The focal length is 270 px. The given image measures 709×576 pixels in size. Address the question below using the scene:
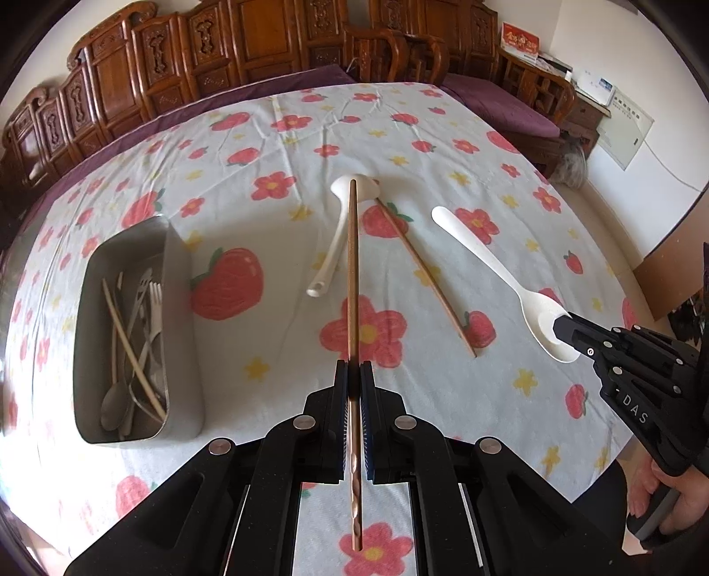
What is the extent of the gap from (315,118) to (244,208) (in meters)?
0.24

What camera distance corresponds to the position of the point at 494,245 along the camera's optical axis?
0.27 meters

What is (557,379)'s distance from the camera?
0.20m

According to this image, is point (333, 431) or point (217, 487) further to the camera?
point (333, 431)

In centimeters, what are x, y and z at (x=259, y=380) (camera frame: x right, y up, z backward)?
(-7.4, -6.1, -19.8)

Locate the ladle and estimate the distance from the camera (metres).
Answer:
[337,239], 0.258 metres

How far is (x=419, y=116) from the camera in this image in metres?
0.40

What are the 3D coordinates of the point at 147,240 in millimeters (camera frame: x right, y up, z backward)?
(-222, 66, -226)

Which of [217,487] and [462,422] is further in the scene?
[462,422]

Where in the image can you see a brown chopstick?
[352,275]

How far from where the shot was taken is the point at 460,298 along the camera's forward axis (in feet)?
0.77

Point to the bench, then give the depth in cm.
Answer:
(496, 105), 67.8 cm

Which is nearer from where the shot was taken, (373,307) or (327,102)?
(373,307)

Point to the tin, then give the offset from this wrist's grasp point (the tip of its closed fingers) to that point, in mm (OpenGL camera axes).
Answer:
[177, 337], offset (-136, 7, -48)

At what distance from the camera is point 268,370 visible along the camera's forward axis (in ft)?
0.66

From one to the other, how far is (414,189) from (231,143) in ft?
0.98

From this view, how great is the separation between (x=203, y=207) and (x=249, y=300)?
0.520ft

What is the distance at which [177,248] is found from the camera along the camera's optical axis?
0.705 feet

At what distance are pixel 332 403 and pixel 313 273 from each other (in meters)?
0.17

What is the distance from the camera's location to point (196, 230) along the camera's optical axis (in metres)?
0.27

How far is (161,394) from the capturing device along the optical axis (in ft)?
0.58
